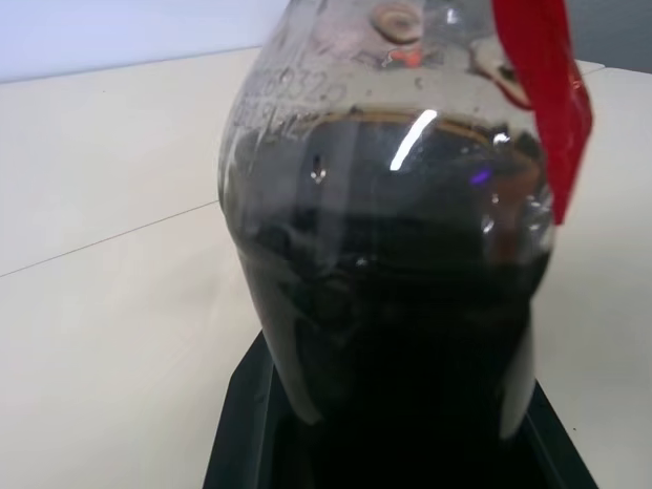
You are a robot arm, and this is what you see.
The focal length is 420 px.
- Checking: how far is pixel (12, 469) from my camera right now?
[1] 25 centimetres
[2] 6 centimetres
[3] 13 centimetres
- 3
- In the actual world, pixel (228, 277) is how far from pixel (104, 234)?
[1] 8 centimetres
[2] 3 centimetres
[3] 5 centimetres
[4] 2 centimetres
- 1
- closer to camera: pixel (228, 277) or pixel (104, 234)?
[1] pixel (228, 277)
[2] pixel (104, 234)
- 1
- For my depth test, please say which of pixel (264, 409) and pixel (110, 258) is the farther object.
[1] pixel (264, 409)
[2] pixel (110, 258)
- 2
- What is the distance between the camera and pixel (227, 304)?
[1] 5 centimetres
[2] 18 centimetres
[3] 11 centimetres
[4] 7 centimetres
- 2
